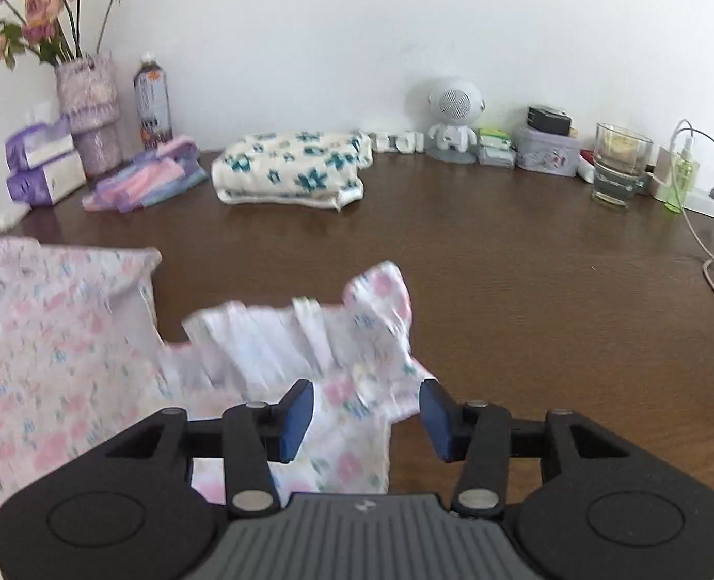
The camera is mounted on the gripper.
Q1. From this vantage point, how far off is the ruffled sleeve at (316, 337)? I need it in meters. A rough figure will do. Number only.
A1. 0.18

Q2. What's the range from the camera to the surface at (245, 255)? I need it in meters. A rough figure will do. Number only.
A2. 0.33

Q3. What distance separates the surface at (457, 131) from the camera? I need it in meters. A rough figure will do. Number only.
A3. 0.54

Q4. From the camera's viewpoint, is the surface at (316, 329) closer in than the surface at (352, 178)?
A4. Yes

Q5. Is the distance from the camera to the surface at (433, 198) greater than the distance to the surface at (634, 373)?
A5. Yes

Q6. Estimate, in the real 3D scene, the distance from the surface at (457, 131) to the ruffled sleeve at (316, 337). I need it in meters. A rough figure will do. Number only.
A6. 0.48

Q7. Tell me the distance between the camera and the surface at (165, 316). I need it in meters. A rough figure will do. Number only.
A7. 0.26

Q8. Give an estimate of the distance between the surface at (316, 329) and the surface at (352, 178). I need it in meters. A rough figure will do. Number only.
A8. 0.25

